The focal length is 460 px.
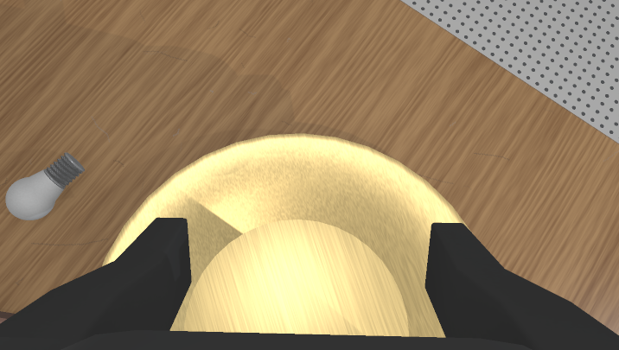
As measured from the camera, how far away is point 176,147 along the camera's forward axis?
0.26m

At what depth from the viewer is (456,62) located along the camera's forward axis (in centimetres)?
27.9

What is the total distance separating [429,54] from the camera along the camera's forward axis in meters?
0.28

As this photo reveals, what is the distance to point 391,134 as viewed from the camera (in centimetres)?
26.7

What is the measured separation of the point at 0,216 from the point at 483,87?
0.28 meters

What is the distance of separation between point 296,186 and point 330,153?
0.083 feet

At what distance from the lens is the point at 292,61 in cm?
27.3

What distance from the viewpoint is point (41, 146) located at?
253mm

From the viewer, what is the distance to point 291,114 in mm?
266

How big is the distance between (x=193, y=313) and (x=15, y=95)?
0.524 ft

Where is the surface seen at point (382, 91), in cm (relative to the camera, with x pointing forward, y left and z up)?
(27.3, -4.3, 4.9)

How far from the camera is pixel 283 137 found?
0.793ft

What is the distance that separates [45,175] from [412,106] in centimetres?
20.2

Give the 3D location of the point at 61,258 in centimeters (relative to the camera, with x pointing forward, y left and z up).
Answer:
(24.2, 13.0, -4.4)
